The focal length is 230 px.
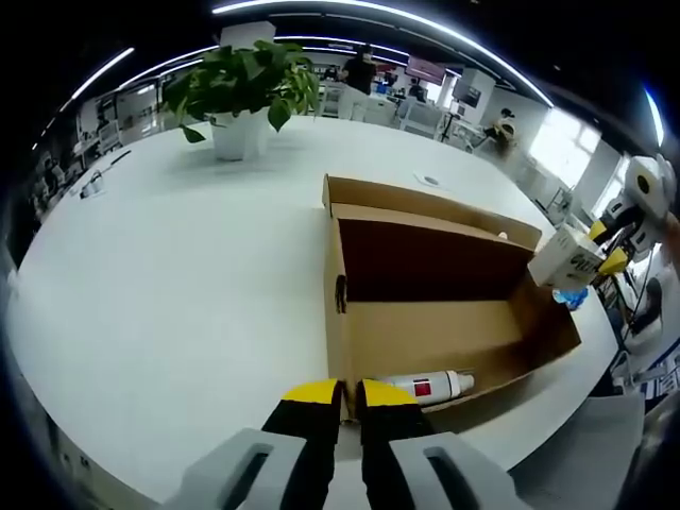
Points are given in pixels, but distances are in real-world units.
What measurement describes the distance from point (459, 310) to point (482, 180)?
691mm

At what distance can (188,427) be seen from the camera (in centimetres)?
12.4

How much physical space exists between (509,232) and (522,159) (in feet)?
14.80

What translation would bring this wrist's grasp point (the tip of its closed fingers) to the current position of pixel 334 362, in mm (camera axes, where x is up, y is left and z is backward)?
(-8, 9, -19)

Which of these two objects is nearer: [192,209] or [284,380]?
[284,380]

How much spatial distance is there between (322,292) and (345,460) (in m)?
0.17

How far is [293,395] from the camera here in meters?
0.09

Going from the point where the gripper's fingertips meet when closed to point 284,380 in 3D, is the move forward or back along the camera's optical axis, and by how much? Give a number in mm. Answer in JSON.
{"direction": "forward", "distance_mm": 53}

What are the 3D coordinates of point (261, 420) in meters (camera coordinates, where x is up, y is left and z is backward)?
(-0.121, 0.075, -0.150)

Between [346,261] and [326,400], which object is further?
[346,261]

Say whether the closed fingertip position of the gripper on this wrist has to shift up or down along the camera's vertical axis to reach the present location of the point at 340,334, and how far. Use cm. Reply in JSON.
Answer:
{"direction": "up", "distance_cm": 1.8}

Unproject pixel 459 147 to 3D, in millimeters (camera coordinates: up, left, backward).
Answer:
(1864, -1566, -2547)

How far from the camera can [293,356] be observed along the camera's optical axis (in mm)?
194

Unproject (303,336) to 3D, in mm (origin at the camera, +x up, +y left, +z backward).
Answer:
(-58, 46, -209)

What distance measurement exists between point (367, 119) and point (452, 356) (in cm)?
300.3

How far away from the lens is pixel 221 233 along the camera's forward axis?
273 millimetres

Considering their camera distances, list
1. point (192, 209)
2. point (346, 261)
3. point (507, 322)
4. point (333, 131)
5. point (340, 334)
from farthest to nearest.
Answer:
1. point (333, 131)
2. point (192, 209)
3. point (507, 322)
4. point (346, 261)
5. point (340, 334)

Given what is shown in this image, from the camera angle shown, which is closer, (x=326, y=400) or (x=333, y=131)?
(x=326, y=400)

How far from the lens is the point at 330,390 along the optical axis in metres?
0.09

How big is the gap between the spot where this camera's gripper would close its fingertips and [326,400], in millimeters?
41

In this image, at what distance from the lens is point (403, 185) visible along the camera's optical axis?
0.46 m

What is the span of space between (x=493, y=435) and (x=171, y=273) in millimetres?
427

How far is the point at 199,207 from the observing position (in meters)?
0.30

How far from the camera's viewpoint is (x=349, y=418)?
0.10m

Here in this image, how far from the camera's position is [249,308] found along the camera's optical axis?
0.703 ft

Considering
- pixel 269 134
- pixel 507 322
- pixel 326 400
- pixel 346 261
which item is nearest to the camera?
pixel 326 400

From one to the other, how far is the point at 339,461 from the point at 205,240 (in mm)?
304
